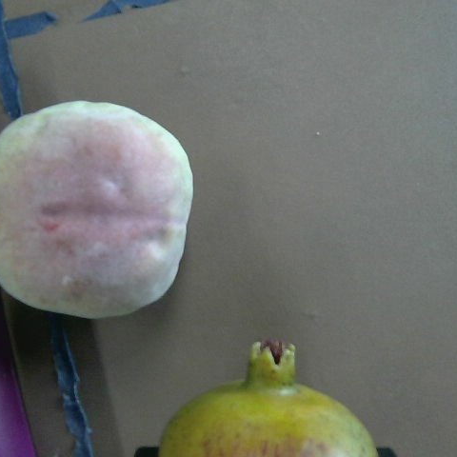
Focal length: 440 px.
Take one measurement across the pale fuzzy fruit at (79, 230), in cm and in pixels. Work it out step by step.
Physical size: about 7.1 cm
Edges: (66, 314), (99, 103)
Apparent size = sqrt((99 - 66)^2 + (314 - 103)^2) = 214 px
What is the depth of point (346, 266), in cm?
19.8
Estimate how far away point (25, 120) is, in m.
0.145
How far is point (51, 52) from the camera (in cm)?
20.9
